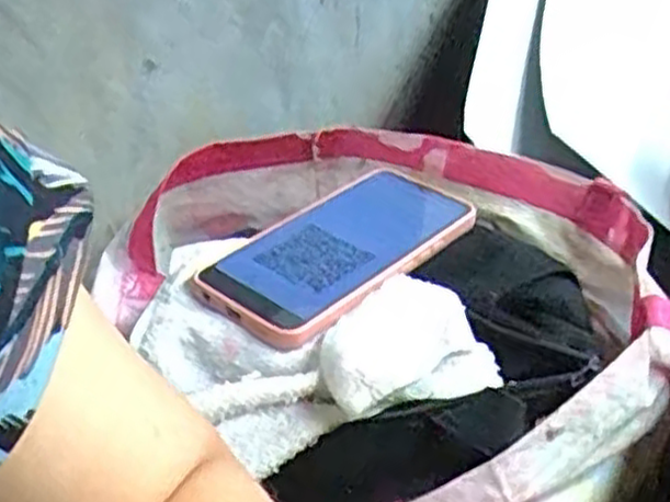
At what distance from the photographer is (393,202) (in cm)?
52.5

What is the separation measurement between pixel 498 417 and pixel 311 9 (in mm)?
590

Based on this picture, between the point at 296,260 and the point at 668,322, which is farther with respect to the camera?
the point at 296,260

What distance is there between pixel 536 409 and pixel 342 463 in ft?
0.295

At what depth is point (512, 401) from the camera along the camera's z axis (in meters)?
0.370

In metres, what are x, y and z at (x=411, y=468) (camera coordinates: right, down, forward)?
(0.034, 0.095, 0.367)

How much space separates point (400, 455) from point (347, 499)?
3.0cm

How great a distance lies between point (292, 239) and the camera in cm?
47.7

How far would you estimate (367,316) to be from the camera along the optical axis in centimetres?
42.4

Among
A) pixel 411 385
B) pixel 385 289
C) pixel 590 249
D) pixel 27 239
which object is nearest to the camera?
pixel 27 239

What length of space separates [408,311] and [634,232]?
0.152 metres

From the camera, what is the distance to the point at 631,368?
38.7 centimetres

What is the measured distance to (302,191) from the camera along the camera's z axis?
2.007 ft

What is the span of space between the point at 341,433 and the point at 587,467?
118mm

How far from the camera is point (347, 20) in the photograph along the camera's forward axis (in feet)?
2.970

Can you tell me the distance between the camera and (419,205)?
52.3 centimetres

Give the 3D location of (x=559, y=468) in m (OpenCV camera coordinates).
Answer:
(0.102, 0.099, 0.381)

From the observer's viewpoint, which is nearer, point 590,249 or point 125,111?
point 590,249

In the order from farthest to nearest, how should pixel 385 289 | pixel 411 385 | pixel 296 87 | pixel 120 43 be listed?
1. pixel 296 87
2. pixel 120 43
3. pixel 385 289
4. pixel 411 385

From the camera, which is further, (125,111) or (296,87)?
(296,87)

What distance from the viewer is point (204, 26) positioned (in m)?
0.706

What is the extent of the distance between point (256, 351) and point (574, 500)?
0.168 metres

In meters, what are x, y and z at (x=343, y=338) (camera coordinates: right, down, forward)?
(0.004, 0.042, 0.404)
